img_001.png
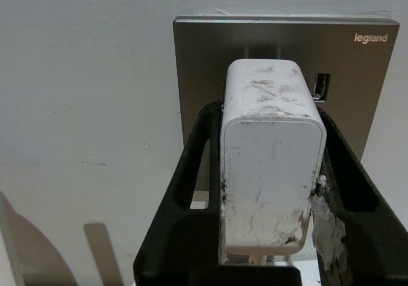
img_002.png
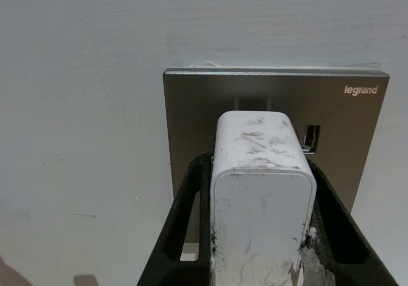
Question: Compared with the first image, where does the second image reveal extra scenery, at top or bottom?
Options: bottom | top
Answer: top

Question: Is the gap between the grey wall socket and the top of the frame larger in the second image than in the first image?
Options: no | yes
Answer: yes

